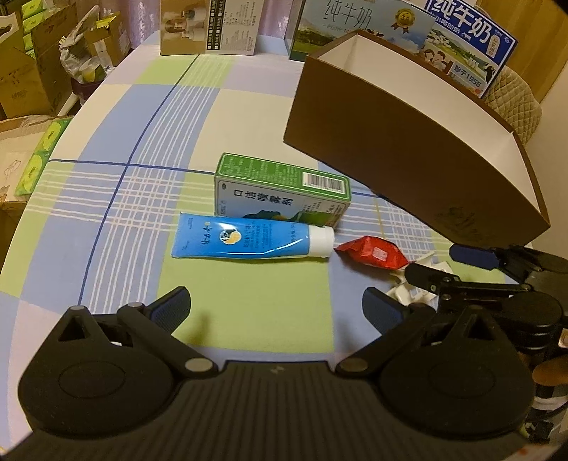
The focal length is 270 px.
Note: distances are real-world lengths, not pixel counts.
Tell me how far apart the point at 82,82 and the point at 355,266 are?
104.9 cm

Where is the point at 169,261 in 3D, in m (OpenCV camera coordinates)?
(-0.095, 0.028, 0.215)

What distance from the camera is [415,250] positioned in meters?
0.278

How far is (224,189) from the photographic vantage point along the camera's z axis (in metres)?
0.216

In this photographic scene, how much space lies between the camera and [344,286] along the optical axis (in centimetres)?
23.6

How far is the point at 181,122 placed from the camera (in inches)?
11.99

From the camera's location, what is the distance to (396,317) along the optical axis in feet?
0.318

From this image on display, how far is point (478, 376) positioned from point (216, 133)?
329 mm

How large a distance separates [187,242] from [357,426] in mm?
210

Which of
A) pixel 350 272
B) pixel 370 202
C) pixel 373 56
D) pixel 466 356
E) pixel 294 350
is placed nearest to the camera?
pixel 466 356

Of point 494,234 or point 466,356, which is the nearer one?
point 466,356

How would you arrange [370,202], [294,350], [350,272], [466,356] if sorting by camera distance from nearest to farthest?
[466,356], [294,350], [350,272], [370,202]

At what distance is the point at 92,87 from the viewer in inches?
26.70

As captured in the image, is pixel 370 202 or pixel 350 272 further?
pixel 370 202

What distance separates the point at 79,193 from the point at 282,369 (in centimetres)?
28.2

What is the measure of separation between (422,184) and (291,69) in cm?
32.8

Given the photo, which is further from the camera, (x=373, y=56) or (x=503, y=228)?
(x=373, y=56)

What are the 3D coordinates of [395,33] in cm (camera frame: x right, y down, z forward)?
(23.6, -39.7, 39.0)

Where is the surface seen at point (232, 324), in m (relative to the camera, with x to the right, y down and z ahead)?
(-0.037, 0.076, 0.200)

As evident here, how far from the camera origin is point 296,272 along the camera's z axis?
23.4 cm

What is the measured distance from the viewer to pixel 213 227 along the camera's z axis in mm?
235

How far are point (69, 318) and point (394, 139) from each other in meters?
0.285

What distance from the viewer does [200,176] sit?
0.268 m
